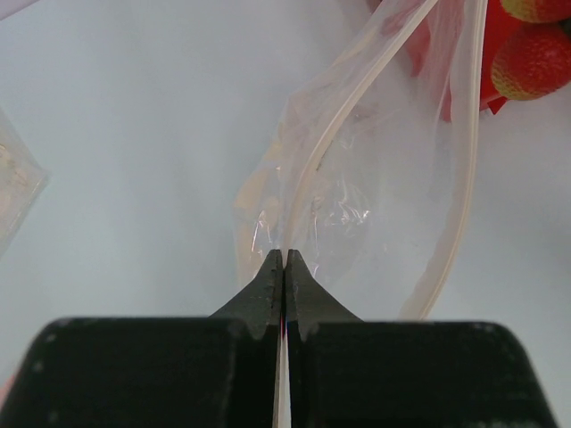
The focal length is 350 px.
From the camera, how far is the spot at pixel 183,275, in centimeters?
Around 35.3cm.

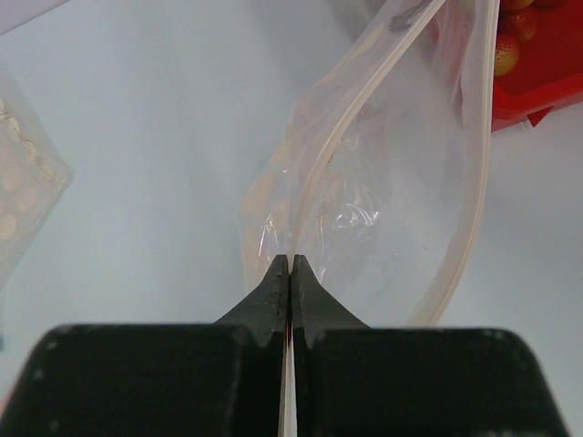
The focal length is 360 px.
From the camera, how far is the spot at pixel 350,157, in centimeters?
Around 34.8cm.

